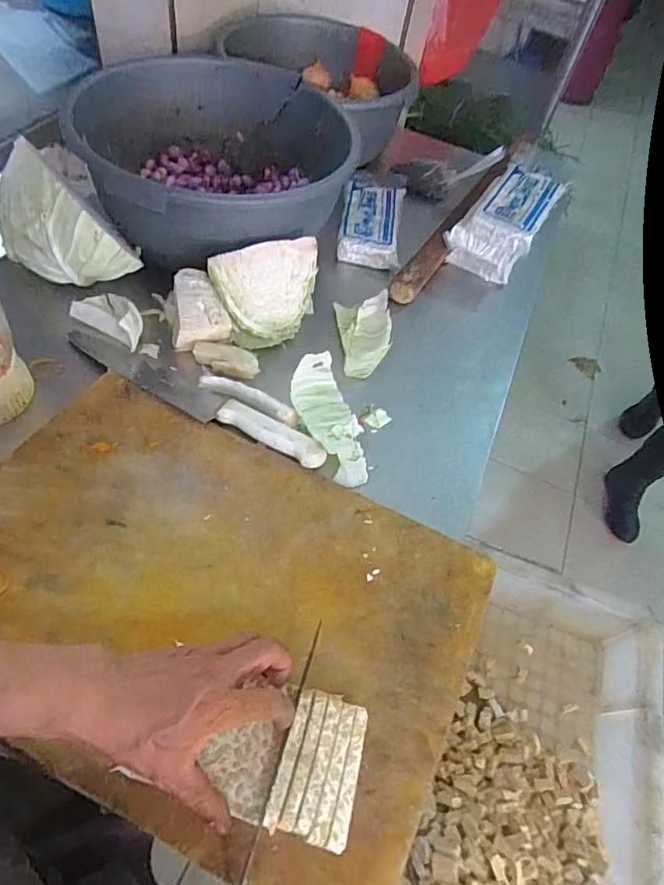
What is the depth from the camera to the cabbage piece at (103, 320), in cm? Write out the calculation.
Edges: (73, 301), (140, 337)
Real span parallel to the image plane: about 9.6 cm
Span in pixels = sqrt((140 - 73)^2 + (337 - 301)^2) = 76 px
Focal length: about 540 px
Depth = focal length * real span / span in pixels = 540 * 9.6 / 76 = 68.2 cm
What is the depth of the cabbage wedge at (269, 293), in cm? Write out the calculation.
Edges: (260, 242), (260, 349)
Real span parallel to the image plane: about 14.0 cm
Span in pixels = 349 - 242 = 107 px
Depth = focal length * real span / span in pixels = 540 * 14.0 / 107 = 70.7 cm
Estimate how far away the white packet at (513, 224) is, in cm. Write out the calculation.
Edges: (532, 170), (468, 272)
Real span parallel to the image plane: about 19.6 cm
Span in pixels = sqrt((532 - 468)^2 + (272 - 170)^2) = 120 px
Depth = focal length * real span / span in pixels = 540 * 19.6 / 120 = 88.2 cm
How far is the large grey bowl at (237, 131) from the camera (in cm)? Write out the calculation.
Edges: (63, 140), (359, 140)
Real span parallel to the image plane: about 42.1 cm
Span in pixels = 359 - 63 = 296 px
Depth = focal length * real span / span in pixels = 540 * 42.1 / 296 = 76.8 cm
